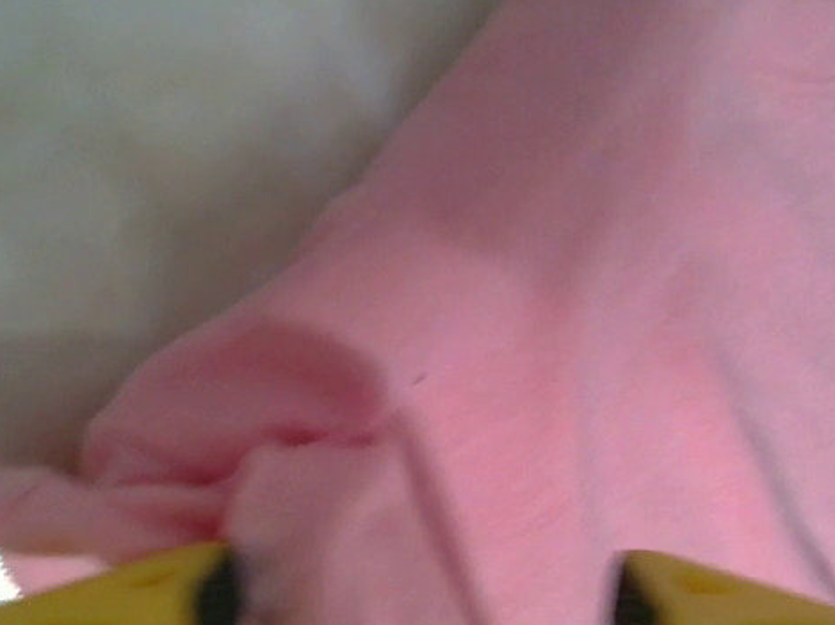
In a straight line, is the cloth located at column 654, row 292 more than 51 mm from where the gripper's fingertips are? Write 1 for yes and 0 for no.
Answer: 1
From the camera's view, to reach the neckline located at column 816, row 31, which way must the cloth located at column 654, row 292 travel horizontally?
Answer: right
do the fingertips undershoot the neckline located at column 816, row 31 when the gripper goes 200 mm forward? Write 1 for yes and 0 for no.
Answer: 0
